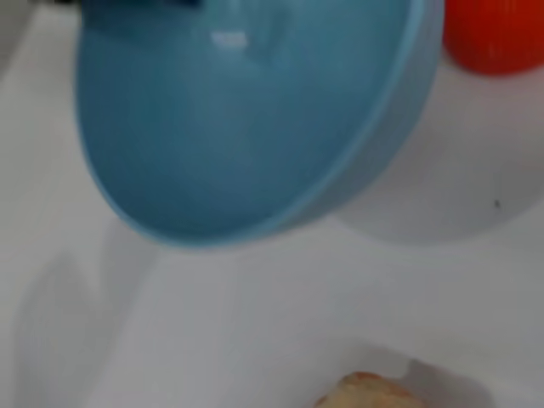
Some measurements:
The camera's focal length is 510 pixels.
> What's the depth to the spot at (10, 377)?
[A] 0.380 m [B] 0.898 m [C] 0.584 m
A
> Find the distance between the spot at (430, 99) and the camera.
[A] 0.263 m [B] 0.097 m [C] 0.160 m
A
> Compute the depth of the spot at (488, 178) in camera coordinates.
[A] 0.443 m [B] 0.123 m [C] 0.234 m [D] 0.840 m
C
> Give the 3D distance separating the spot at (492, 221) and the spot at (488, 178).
0.021 m
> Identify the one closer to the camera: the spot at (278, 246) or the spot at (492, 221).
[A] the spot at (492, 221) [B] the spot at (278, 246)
A
